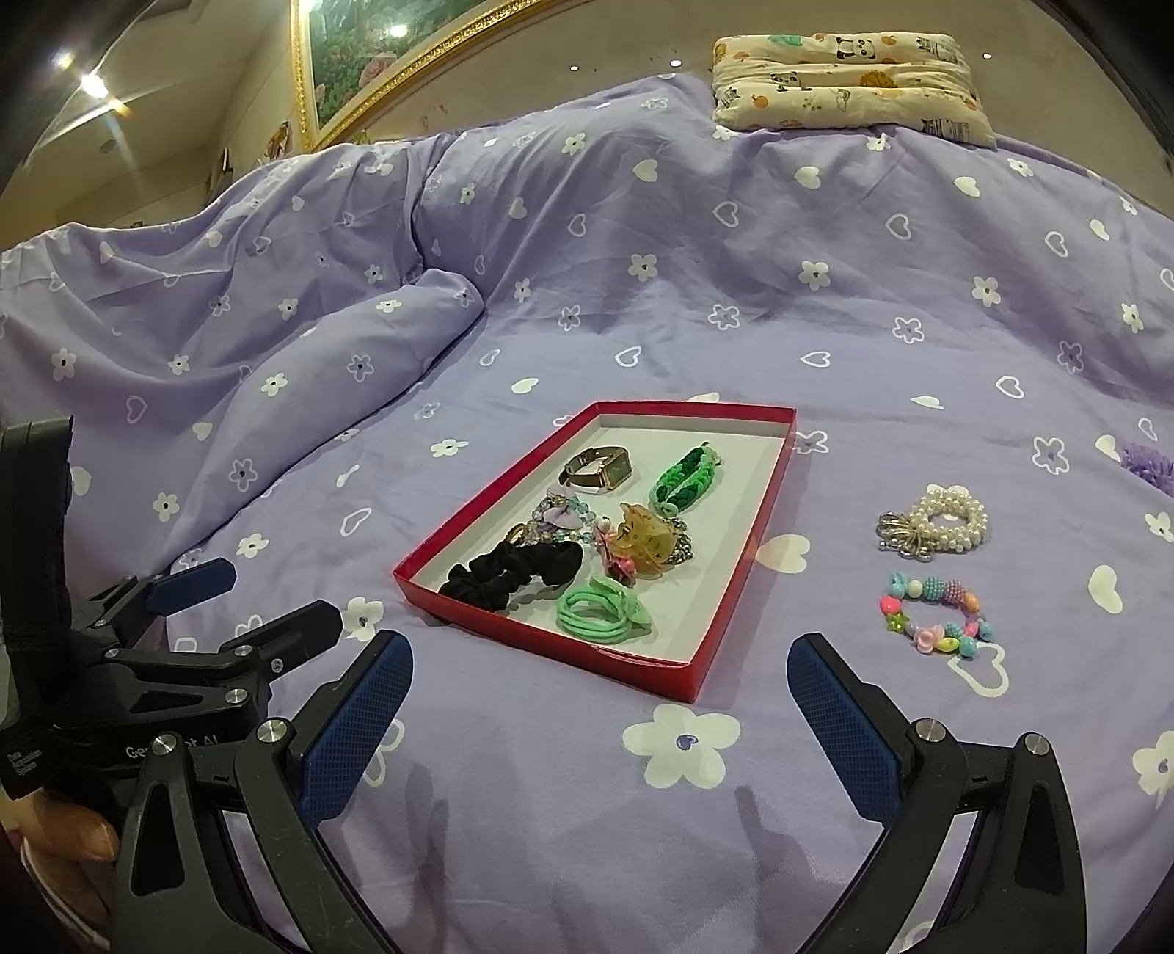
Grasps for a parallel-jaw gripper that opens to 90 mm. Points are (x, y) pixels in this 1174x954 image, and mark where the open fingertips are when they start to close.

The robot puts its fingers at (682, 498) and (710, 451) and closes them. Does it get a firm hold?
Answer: No

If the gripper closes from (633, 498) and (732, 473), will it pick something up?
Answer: No

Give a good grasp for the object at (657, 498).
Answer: [[655, 476], [717, 489]]

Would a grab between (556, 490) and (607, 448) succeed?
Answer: Yes

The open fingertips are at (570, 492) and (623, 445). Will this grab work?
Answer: Yes

